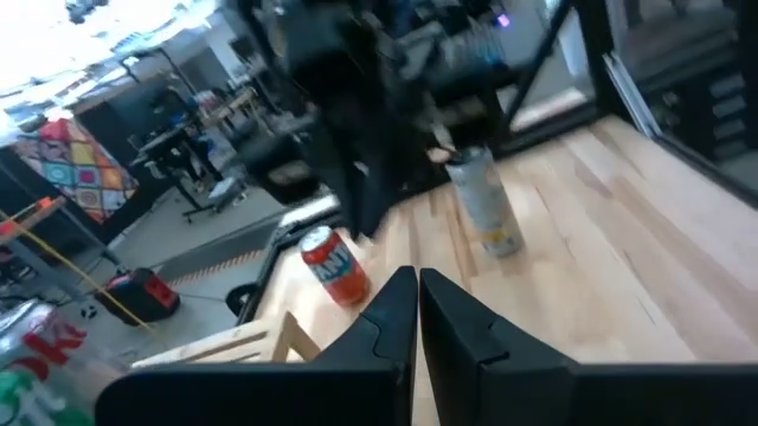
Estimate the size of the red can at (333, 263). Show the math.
Physical size ≈ 13.1 cm
Opposite edges: (309, 231), (360, 299)
Apparent size = sqrt((360 - 309)^2 + (299 - 231)^2) = 85 px
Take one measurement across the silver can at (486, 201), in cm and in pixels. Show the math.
Physical size ≈ 5.2 cm
Opposite edges: (466, 209), (505, 194)
Apparent size = sqrt((505 - 466)^2 + (209 - 194)^2) = 42 px
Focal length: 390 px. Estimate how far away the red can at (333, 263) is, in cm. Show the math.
Depth = focal length * physical size / apparent size = 390 * 13.1 / 85 = 60.1 cm
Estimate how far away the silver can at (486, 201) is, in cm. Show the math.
Depth = focal length * physical size / apparent size = 390 * 5.2 / 42 = 48.3 cm
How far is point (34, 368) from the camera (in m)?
0.317
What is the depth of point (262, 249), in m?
2.978
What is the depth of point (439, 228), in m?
0.654
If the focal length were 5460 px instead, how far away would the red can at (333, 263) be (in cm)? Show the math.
Depth = focal length * physical size / apparent size = 5460 * 13.1 / 85 = 841.5 cm
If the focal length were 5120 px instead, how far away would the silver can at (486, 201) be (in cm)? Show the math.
Depth = focal length * physical size / apparent size = 5120 * 5.2 / 42 = 633.9 cm
